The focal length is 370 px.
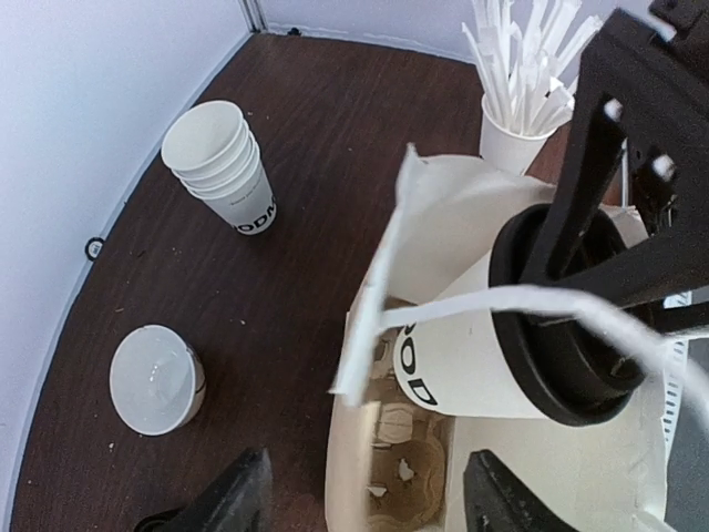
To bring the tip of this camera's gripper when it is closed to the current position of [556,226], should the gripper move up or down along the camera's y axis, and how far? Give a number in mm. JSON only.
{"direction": "up", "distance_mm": 67}

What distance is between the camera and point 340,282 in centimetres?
42.2

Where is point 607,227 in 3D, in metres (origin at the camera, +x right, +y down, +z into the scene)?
(0.092, -0.019, 0.119)

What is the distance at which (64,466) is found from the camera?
0.363 meters

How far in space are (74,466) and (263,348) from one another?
1.120ft

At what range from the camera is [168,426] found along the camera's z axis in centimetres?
32.3

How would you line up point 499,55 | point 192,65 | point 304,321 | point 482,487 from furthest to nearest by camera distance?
point 192,65 > point 304,321 > point 499,55 > point 482,487

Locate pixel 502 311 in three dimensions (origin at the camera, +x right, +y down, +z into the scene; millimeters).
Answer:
(43, 11, 111)

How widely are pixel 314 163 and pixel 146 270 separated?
0.274 m

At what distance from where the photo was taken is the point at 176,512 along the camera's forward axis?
1.051 ft

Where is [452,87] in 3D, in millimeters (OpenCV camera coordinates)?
(137, -296, 519)

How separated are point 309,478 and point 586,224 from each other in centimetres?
36.2

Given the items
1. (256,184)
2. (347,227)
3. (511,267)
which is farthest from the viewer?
(347,227)

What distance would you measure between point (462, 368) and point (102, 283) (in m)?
0.525

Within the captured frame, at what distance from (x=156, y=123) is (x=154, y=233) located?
0.717 ft

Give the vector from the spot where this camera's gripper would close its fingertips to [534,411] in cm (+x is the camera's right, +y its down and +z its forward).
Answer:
(5.9, -0.6, 2.3)

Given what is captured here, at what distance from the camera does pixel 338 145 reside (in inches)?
19.39

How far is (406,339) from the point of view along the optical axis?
0.192 metres

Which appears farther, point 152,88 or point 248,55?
point 248,55

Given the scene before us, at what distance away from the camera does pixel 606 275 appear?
0.075m

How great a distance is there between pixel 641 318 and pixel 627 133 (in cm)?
9.1

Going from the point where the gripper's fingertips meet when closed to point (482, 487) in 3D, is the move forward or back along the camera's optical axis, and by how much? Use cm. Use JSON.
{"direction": "back", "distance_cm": 1.9}

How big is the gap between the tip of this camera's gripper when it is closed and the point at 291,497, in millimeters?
318

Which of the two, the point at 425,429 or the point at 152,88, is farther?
the point at 152,88

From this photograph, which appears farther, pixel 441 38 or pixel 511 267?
pixel 441 38

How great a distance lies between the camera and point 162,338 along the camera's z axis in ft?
1.193

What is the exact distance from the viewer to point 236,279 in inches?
17.14
